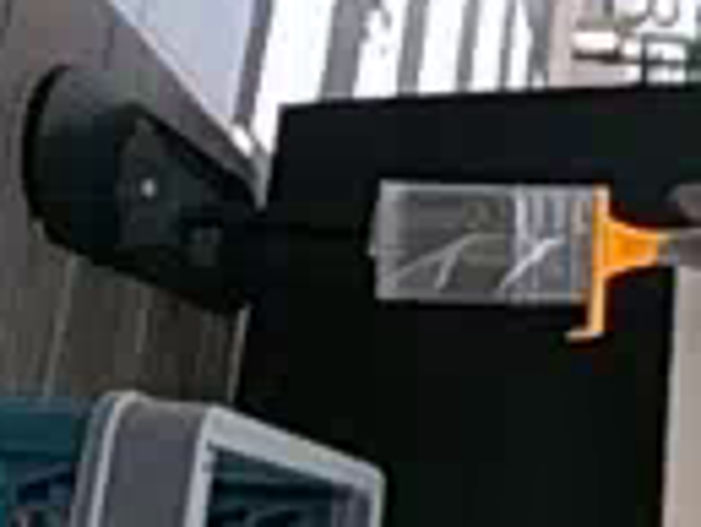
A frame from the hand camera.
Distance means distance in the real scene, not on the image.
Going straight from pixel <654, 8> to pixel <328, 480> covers 4239 mm.
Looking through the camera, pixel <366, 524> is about 480 mm away.
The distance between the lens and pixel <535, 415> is 669 mm.
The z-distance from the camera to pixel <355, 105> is 791 mm.
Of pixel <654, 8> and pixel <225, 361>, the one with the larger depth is pixel <654, 8>.
